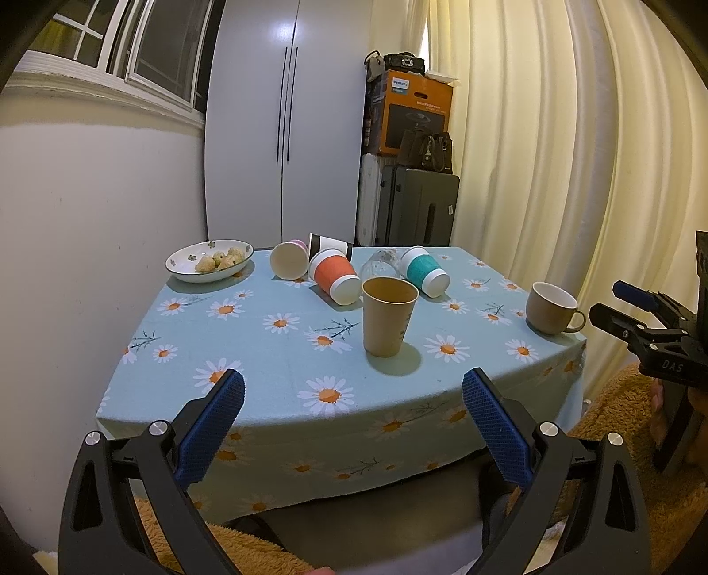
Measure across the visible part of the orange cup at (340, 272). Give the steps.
Physical span ≈ 6.4 cm
Edges: (323, 290), (350, 263)
Apparent span = √((350 - 323)² + (290 - 263)²) = 38 px
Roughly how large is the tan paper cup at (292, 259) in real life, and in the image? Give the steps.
Physical span ≈ 7.5 cm
Edges: (270, 264), (307, 256)
Apparent span = √((307 - 270)² + (264 - 256)²) = 38 px
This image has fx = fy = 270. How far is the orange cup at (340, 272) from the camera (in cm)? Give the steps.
Distance from the camera = focal length × physical span / apparent span = 270 × 6.4 / 38 = 45.5 cm
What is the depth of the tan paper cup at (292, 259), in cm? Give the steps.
Distance from the camera = focal length × physical span / apparent span = 270 × 7.5 / 38 = 53.3 cm
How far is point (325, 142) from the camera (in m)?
1.536
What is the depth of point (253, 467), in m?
0.267
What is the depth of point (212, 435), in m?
0.074
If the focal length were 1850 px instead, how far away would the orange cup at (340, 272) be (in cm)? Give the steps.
Distance from the camera = focal length × physical span / apparent span = 1850 × 6.4 / 38 = 311.6 cm
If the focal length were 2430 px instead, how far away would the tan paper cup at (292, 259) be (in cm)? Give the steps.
Distance from the camera = focal length × physical span / apparent span = 2430 × 7.5 / 38 = 479.6 cm
